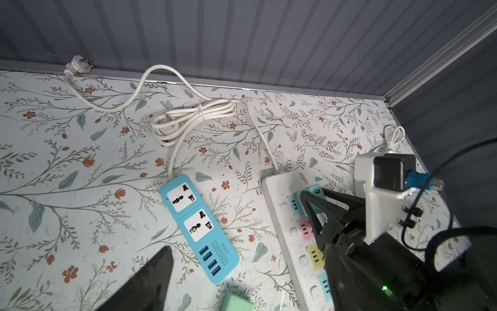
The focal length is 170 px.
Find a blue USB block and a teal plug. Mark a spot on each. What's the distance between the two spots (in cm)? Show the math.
Blue USB block: at (207, 240), depth ≈ 26.2 cm
Teal plug: at (233, 299), depth ≈ 24.4 cm
Difference in the image plane ≈ 8.0 cm
Depth difference = 26.2 − 24.4 = 1.8 cm
Total distance = √(difference in the image plane² + depth difference²) = √(8.0² + 1.8²) = 8.2 cm
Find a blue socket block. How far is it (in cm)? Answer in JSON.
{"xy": [314, 189], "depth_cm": 27.5}
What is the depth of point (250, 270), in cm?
28.7
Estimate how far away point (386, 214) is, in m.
0.19
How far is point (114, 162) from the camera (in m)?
0.30
